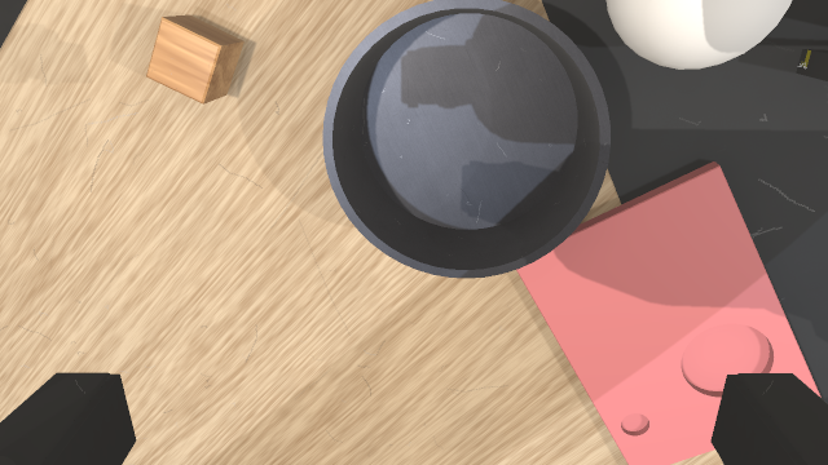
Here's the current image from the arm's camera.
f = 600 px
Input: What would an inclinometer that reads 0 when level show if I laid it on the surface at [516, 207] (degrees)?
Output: 1 degree.
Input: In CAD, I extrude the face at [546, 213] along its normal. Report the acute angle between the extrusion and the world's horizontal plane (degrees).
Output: 5 degrees.
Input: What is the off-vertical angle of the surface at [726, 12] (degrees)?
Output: 68 degrees.
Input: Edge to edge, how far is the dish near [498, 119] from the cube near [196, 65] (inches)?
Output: 2 inches.
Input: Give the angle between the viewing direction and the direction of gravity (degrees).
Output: 23 degrees.
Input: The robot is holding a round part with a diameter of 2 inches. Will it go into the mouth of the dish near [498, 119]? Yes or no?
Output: Yes.
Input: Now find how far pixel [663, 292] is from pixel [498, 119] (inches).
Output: 5 inches.
